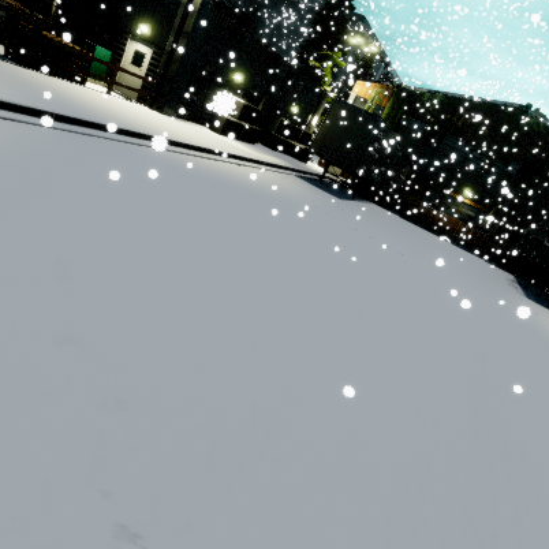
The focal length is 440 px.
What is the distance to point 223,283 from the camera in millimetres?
5955

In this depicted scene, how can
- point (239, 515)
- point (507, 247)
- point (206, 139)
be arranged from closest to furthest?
point (239, 515) < point (206, 139) < point (507, 247)

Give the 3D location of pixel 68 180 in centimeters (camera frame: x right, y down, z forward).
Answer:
(-329, -151, 689)

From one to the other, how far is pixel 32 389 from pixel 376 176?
24845 millimetres

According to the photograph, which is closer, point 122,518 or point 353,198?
point 122,518

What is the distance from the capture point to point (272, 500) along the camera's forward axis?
3.07 m

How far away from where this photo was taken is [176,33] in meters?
17.4

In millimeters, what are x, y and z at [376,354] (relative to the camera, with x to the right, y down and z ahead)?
(1407, 1090, 6121)

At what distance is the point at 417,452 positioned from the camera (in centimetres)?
441

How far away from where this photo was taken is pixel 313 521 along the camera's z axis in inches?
121

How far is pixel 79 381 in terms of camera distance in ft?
10.6

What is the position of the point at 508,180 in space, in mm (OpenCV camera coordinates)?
(17129, -6912, 31832)

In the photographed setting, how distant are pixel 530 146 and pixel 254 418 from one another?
34.4 m

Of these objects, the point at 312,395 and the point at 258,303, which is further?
the point at 258,303

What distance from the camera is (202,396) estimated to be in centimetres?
370

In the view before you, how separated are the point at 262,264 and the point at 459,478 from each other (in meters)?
4.28

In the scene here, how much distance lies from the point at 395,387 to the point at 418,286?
21.1ft

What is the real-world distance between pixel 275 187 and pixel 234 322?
8.22 metres

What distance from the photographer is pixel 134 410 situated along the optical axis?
127 inches

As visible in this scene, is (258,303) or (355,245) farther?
(355,245)

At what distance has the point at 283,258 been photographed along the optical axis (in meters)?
8.26

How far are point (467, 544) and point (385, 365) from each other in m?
2.55

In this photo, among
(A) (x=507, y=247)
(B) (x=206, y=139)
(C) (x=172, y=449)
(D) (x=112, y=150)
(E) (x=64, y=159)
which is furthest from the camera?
(A) (x=507, y=247)
